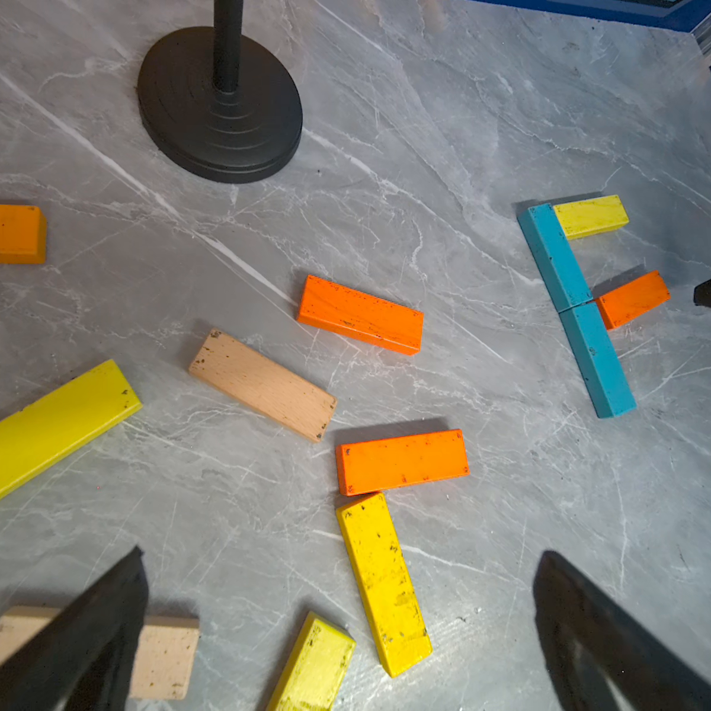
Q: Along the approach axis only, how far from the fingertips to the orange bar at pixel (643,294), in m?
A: Approx. 0.288 m.
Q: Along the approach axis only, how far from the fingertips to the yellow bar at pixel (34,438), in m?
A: Approx. 0.098 m.
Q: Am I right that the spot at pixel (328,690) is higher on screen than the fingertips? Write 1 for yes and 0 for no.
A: 0.
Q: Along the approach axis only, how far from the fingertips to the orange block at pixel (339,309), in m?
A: Approx. 0.191 m.
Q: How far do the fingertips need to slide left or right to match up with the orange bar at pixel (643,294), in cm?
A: 27.7 cm to the right.
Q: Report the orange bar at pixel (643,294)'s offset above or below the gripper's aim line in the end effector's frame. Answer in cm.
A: For the arm to point straight at the orange bar at pixel (643,294), its up/down shift in the tool frame is 3.7 cm down.
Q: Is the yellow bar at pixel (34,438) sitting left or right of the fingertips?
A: Going by the photo, left.
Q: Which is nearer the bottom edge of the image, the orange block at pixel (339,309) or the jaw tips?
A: The jaw tips are nearer the bottom of the image than the orange block at pixel (339,309).
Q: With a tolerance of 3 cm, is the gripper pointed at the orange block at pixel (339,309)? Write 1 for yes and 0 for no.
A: 1
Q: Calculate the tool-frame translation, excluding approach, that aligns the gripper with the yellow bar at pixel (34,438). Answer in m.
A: Move 0.157 m to the left and 0.041 m down.
